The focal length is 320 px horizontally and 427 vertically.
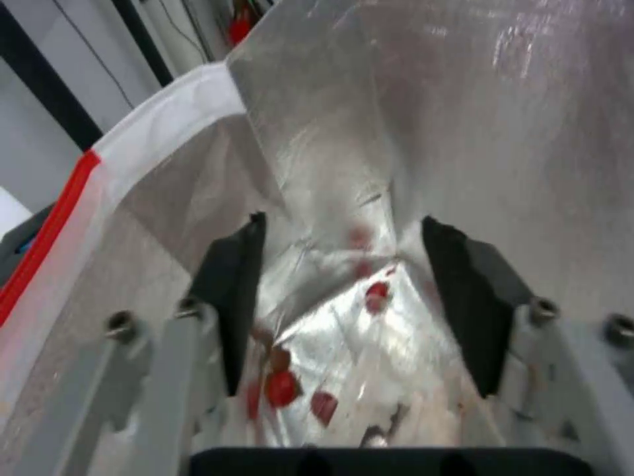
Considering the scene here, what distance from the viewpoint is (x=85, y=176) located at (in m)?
0.188

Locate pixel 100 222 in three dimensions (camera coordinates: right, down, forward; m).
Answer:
(-0.132, -0.007, 0.191)

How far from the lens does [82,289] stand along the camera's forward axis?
18.4 cm

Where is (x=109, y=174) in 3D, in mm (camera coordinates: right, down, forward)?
(-131, -30, 199)

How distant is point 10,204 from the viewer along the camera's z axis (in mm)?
632

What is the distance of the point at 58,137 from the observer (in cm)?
73.6

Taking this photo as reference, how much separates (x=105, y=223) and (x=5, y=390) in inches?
3.04

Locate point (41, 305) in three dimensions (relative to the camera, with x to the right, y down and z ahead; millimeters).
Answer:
(-144, 26, 165)

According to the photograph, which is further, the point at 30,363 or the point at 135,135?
the point at 135,135

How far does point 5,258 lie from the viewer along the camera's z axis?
573mm

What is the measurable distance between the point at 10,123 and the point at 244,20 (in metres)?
1.772

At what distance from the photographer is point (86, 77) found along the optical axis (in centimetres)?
87.0

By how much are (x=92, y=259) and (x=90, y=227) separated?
0.014m

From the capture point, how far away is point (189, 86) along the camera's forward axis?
222 mm

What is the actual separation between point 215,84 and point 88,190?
0.096 m

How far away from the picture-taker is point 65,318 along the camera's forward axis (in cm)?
17.6

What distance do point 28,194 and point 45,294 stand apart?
2.210 ft

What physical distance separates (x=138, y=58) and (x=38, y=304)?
3.966 feet

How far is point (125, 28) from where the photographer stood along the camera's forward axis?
1.094 metres

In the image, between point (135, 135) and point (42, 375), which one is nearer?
point (42, 375)
